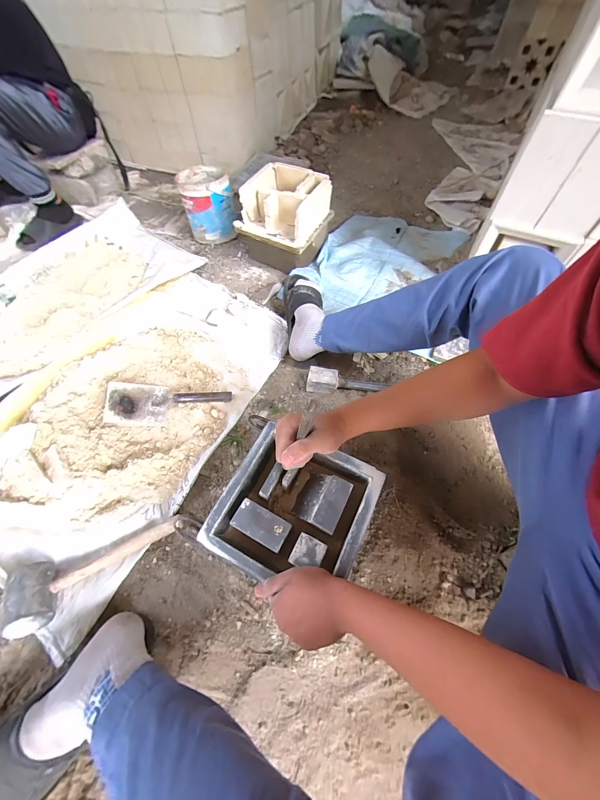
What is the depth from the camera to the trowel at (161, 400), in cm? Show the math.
Edges: (106, 391), (231, 401)
Actual size across the line of sight ≈ 30.5 cm
Size in pixels = √((231 - 106)² + (401 - 391)²) = 125 px
Focal length ≈ 290 px
Depth = focal length × actual size / size in pixels = 290 × 30.5 / 125 = 70.8 cm
